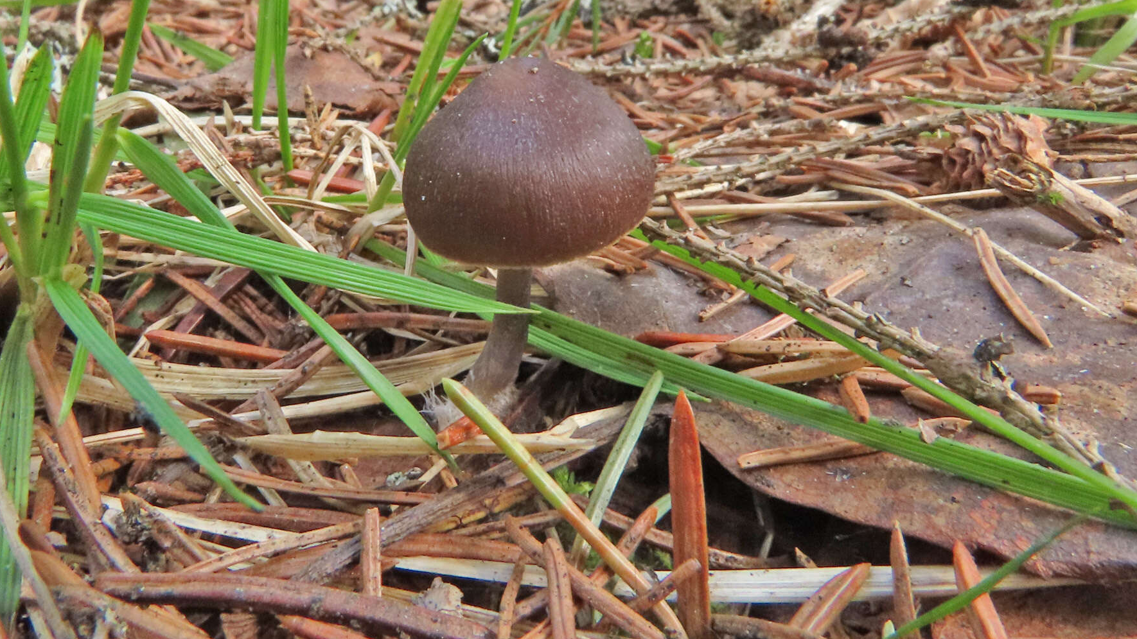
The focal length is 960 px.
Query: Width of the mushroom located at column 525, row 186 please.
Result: Approximately 1.9 cm
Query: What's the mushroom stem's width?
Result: Approximately 0.3 cm
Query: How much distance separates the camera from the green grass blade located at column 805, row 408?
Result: Approximately 7.1 cm
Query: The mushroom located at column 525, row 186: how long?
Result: Approximately 2.6 cm
